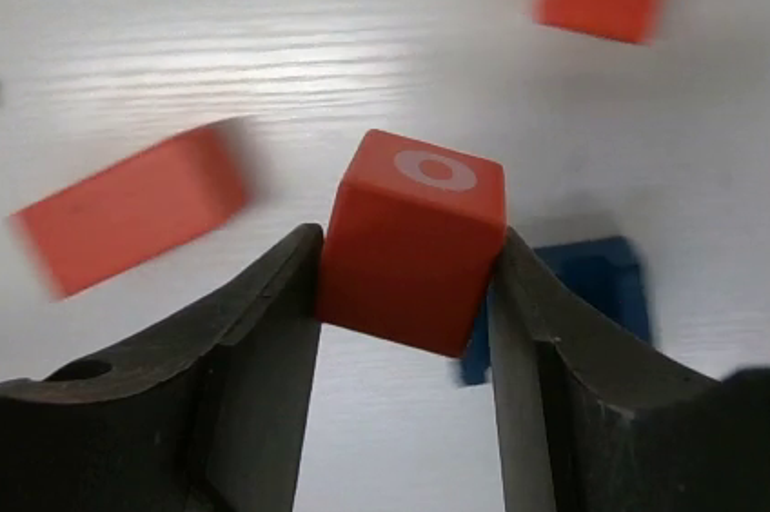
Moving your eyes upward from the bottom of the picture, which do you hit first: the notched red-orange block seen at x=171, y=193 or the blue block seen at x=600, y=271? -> The blue block.
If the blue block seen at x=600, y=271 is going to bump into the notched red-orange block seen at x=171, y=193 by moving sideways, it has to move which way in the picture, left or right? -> Left.
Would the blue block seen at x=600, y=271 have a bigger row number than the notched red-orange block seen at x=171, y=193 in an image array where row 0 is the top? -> Yes.
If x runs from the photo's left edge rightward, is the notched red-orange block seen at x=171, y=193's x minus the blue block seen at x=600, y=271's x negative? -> Yes.
